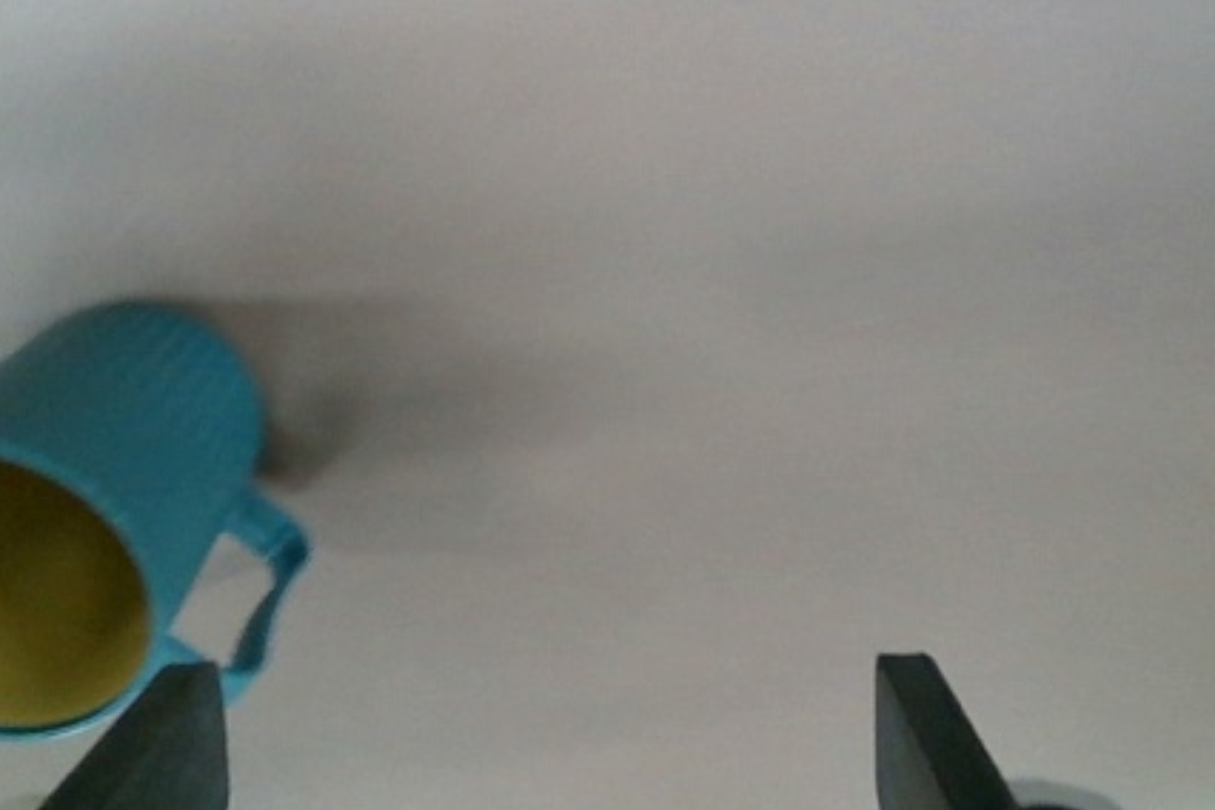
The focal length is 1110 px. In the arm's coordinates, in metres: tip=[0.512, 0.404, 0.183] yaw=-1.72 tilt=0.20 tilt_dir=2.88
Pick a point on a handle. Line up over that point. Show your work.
Handle: pixel (260, 526)
Going straight down, the gripper lands at: (596, 288)
Gap right in the image ≈ -0.097 m
Gap up in the image ≈ -0.059 m
Image right, in the arm's axes = (cos(yaw), sin(yaw)) = (cos(-1.72), sin(-1.72)) = (-0.149, -0.989)
Image up, in the arm's axes = (-sin(yaw), cos(yaw)) = (0.989, -0.149)
Move = gap right · image right + gap up · image up = -0.097 · (-0.149, -0.989) + (-0.059) · (0.989, -0.149) = (-0.044, 0.105) m
Goal = tip + move = (0.512, 0.404) + (-0.044, 0.105) = (0.468, 0.509) m
Distance to move = √((-0.044)² + 0.105²) = 0.114 m
Already lined up (within 0.02 m)? 0.114 ≥ 0.02, so no
